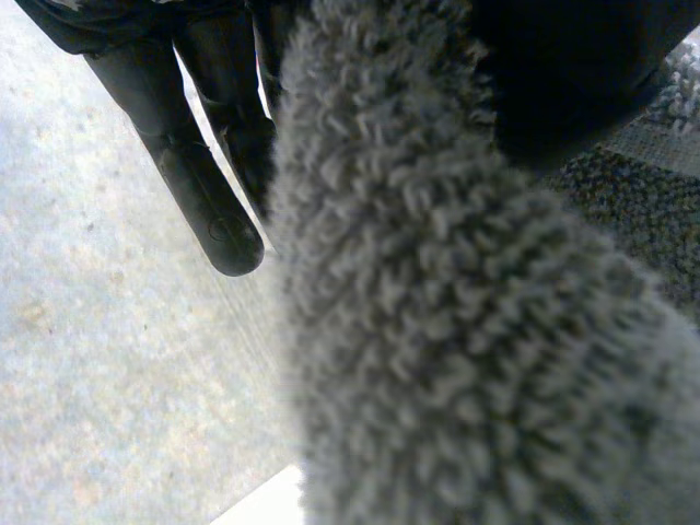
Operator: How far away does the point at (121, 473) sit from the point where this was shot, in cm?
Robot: roughly 62.5 centimeters
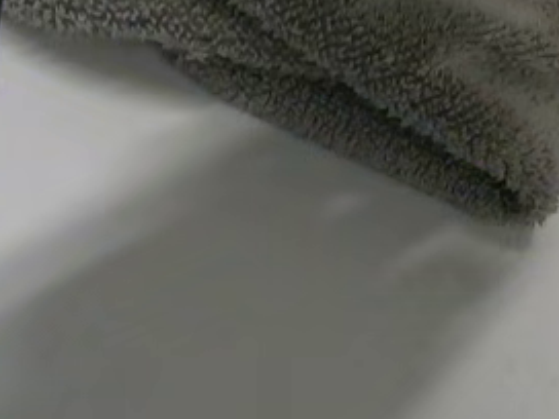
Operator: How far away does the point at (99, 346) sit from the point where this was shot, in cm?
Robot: roughly 18.5 centimeters
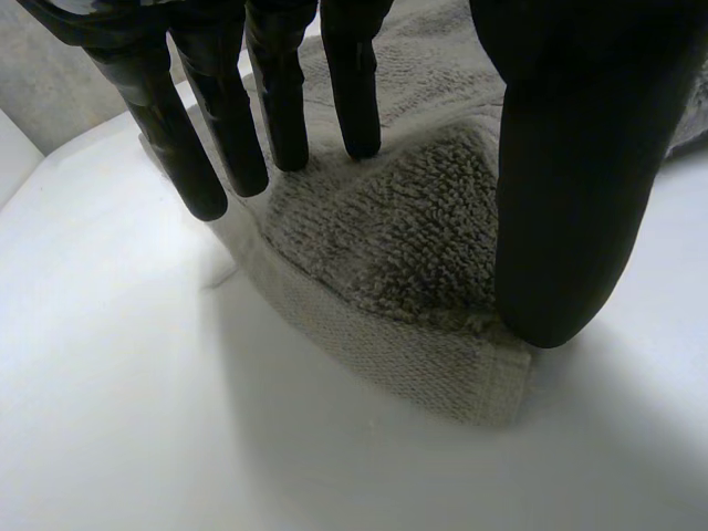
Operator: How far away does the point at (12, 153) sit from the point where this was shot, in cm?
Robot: roughly 56.4 centimeters
